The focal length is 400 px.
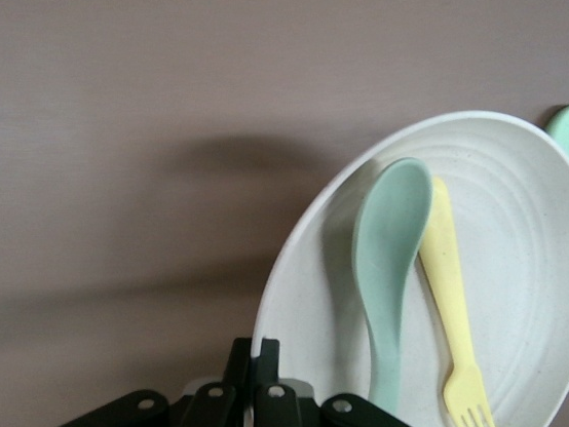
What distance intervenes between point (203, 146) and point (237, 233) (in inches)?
2.36

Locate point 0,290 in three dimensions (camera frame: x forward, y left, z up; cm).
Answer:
(22.0, 16.1, -4.4)

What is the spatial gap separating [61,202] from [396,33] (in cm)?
24.2

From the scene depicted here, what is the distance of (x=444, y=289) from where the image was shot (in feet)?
0.611

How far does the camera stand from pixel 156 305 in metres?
0.252

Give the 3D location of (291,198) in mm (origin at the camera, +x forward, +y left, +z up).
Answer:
(271, -4, 10)

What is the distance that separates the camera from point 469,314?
20.1 cm

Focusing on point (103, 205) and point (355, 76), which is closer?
point (103, 205)

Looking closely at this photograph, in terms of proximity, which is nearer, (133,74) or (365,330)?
(365,330)

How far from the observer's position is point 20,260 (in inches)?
8.71

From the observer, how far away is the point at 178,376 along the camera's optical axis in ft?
0.864

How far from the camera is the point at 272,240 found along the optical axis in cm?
27.2

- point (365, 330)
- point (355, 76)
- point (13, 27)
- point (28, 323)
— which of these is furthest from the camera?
point (355, 76)

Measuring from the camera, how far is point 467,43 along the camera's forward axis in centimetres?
29.8

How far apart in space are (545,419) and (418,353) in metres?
0.085

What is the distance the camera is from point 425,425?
0.648ft

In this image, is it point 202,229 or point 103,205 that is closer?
point 103,205

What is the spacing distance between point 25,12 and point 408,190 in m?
0.210

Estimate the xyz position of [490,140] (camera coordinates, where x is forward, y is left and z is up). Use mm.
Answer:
(170, -87, 31)

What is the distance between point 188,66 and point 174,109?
0.087 ft

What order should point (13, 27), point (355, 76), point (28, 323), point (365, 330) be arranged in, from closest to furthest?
point (365, 330)
point (13, 27)
point (28, 323)
point (355, 76)

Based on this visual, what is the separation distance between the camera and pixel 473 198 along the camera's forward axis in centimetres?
18.5

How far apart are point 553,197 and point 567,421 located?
370mm
